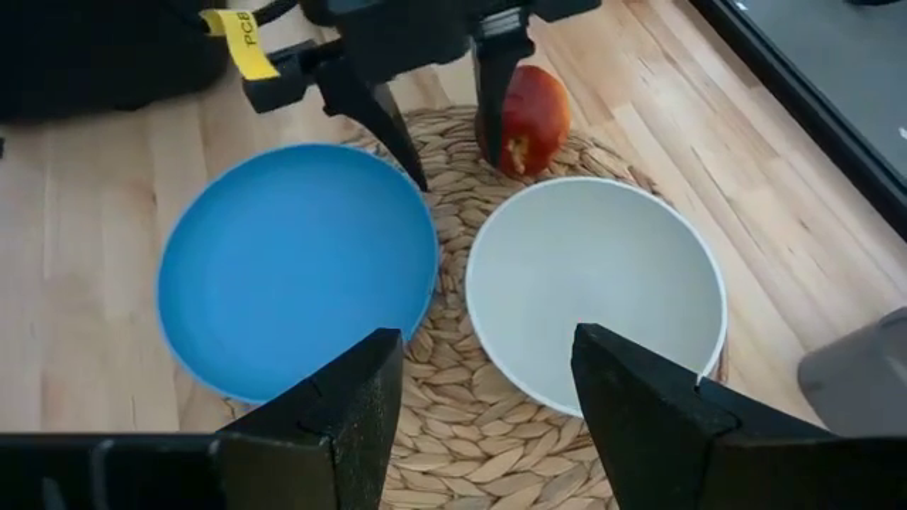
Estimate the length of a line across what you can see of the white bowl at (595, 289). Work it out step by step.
Physical span ≈ 14.9 cm
Edge pixels: (474, 328), (708, 250)
Span in pixels = √((708 − 474)² + (328 − 250)²) = 247 px
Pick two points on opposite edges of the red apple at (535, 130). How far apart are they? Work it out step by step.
Physical span ≈ 7.7 cm
Edge pixels: (531, 175), (541, 69)
Span in pixels = √((541 − 531)² + (175 − 69)²) = 106 px
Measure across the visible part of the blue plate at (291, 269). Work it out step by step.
Physical span ≈ 19.7 cm
Edge pixels: (160, 322), (427, 207)
Span in pixels = √((427 − 160)² + (322 − 207)²) = 291 px
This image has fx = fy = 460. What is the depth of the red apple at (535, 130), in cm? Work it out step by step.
Depth = focal length × physical span ÷ span in pixels = 460 × 7.7 ÷ 106 = 33.4 cm
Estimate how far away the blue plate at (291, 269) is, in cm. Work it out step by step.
Depth = focal length × physical span ÷ span in pixels = 460 × 19.7 ÷ 291 = 31.1 cm
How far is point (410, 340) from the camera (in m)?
0.324
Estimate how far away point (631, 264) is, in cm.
30.8
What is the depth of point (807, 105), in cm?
41.3
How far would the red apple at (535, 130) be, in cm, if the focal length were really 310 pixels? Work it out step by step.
Depth = focal length × physical span ÷ span in pixels = 310 × 7.7 ÷ 106 = 22.5 cm
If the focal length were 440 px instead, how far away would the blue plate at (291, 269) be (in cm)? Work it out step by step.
Depth = focal length × physical span ÷ span in pixels = 440 × 19.7 ÷ 291 = 29.8 cm
